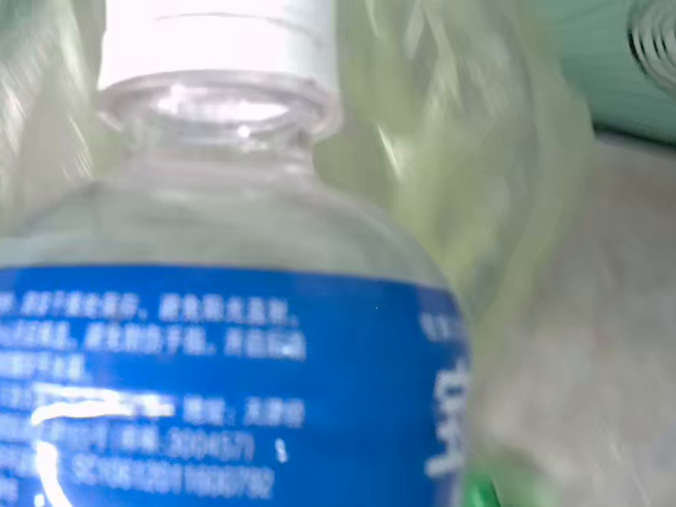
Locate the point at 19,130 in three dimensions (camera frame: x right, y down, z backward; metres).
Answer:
(-0.163, -0.059, -0.295)

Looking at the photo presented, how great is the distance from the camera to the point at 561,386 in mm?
473

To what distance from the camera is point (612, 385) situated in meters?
0.47

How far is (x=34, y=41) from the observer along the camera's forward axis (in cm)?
28.9

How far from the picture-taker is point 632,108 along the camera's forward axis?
568 millimetres

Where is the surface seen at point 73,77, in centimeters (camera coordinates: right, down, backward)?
(-14.0, -8.8, -31.0)

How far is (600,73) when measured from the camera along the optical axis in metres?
0.56

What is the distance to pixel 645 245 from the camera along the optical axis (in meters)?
0.52

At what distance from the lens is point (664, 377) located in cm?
47.1

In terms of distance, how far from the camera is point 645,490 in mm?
437

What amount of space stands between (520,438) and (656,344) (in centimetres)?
11.1

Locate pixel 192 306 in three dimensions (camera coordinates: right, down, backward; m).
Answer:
(-0.014, 0.005, -0.057)

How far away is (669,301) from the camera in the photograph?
496 millimetres
